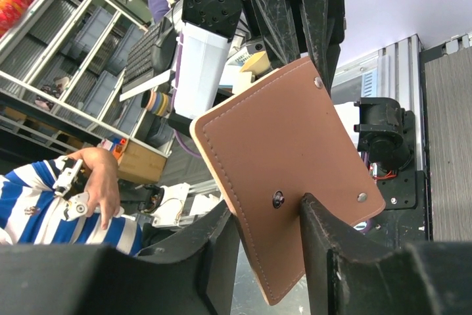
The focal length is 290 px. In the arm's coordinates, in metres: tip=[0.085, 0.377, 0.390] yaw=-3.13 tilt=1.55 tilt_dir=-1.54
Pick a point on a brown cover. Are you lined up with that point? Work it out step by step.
Brown cover: at (273, 143)
Going straight down, the gripper lands at: (451, 307)
Error right in the image ≈ 0.020 m (measured in the arm's xy plane; from this camera angle, the point appears left of the landing spot)
Error up in the image ≈ 0.011 m
Image right, in the arm's axes = (cos(yaw), sin(yaw)) = (cos(-3.13), sin(-3.13)) = (-1.000, -0.012)
Image up, in the arm's axes = (-sin(yaw), cos(yaw)) = (0.012, -1.000)
Move = error right * image right + error up * image up = 0.020 * (-1.000, -0.012) + 0.011 * (0.012, -1.000) = (-0.020, -0.011) m
Target = tip + move = (0.085, 0.377) + (-0.020, -0.011) = (0.065, 0.366) m
Distance to move = sqrt((-0.020)^2 + (-0.011)^2) = 0.023 m
Lined up (within 0.02 m)? 0.023 >= 0.02, so no
